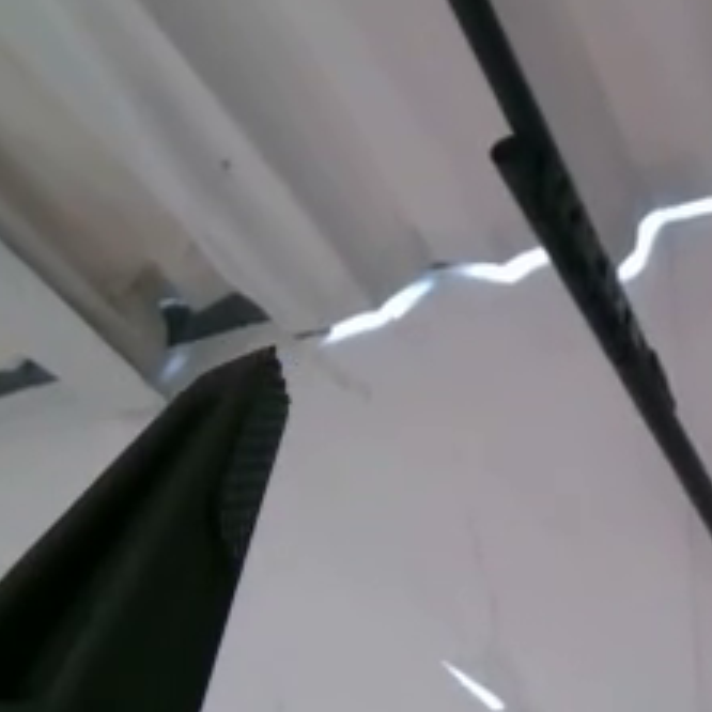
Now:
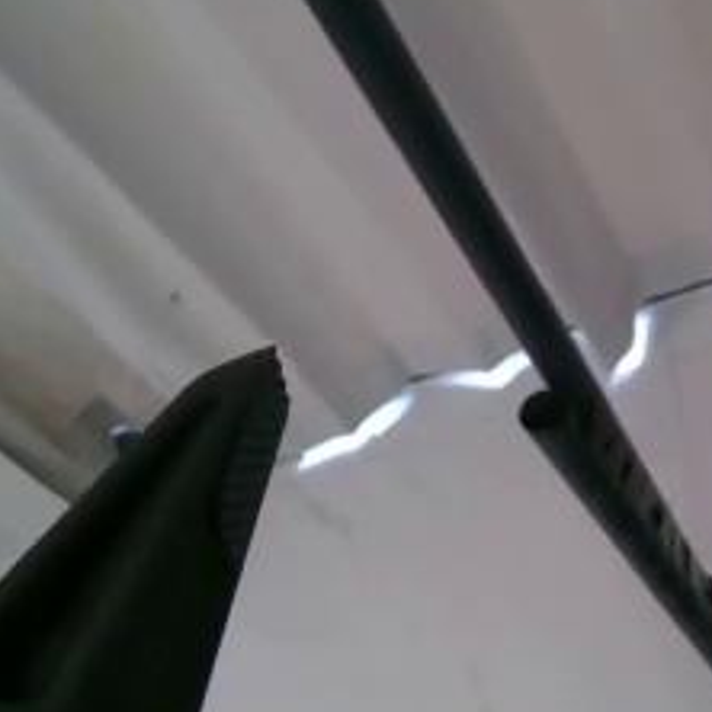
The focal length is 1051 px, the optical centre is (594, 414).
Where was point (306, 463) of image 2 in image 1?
[333, 336]
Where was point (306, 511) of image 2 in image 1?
[330, 379]
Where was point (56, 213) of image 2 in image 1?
[128, 78]
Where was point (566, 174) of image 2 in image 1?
[579, 68]
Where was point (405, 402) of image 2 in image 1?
[426, 287]
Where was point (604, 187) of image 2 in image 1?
[614, 84]
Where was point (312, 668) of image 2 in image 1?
[329, 507]
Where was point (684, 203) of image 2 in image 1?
[686, 105]
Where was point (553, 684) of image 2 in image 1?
[540, 523]
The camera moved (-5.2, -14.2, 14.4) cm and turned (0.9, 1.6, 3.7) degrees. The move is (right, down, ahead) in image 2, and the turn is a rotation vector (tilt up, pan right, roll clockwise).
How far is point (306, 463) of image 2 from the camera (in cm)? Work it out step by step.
Match in image 1: (333, 336)
Lens distortion: small
Without the rotation = (333, 336) rotated by (-0.9, -1.6, -3.7) degrees = (298, 370)
Shift in y = 370 - 463 = -93 px
Pixels from centre = 370 - 414 = -44 px
Depth = (focal length × move down - pixels from centre × move ahead) / shift = (1051 × (-14.2) - (-44) × 14.4) / (-93) = (-14924.2 - (-633.6)) / (-93) = -14290.6 / (-93) = 153.7 cm
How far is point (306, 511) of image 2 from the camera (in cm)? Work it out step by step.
Match in image 1: (330, 379)
Lens distortion: small
Without the rotation = (330, 379) rotated by (-0.9, -1.6, -3.7) degrees = (297, 413)
Shift in y = 413 - 511 = -98 px
Pixels from centre = 413 - 414 = -1 px
Depth = (focal length × move down - pixels from centre × move ahead) / shift = (1051 × (-14.2) - (-1) × 14.4) / (-98) = (-14924.2 - (-14.4)) / (-98) = -14909.8 / (-98) = 152.1 cm
